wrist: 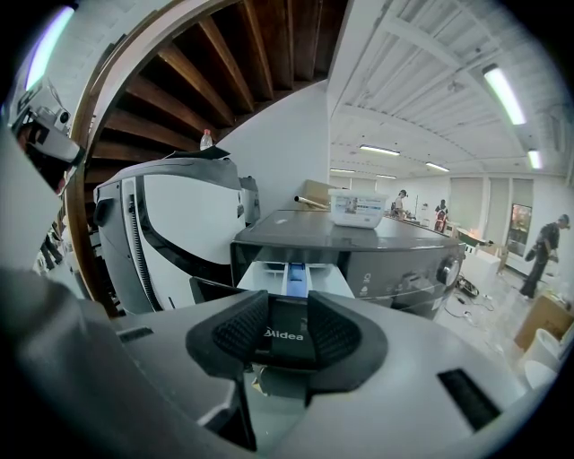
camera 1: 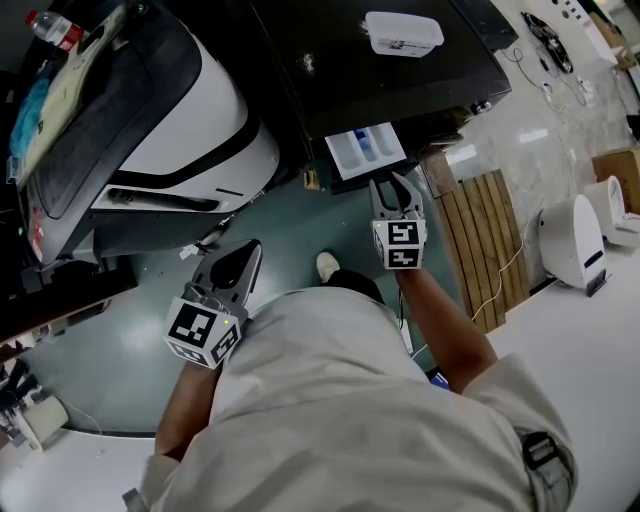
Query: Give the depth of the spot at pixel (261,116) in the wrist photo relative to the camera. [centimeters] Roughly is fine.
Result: 133cm.
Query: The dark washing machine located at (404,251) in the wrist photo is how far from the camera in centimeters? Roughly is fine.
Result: 20cm.
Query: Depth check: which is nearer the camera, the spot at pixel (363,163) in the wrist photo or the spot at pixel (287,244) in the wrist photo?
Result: The spot at pixel (287,244) in the wrist photo.
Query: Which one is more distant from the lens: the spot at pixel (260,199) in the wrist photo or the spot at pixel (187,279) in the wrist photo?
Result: The spot at pixel (260,199) in the wrist photo.
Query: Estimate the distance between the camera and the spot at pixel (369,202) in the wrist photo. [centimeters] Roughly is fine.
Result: 32cm.
